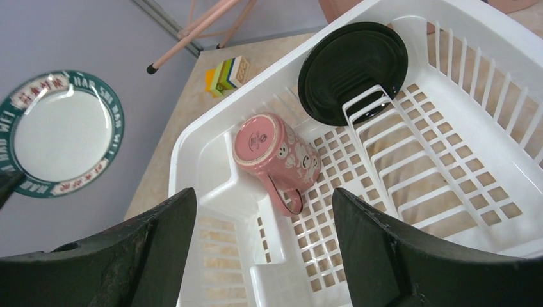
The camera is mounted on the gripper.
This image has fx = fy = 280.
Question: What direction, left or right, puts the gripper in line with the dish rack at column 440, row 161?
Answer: right

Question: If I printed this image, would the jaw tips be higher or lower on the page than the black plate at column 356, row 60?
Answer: lower

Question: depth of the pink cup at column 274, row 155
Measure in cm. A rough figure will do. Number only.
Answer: 35

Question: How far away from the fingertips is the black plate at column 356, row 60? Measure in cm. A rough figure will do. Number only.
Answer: 28

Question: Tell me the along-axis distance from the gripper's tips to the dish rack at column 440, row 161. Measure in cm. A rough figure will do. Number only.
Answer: 13

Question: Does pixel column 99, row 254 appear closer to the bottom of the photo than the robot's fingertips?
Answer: yes

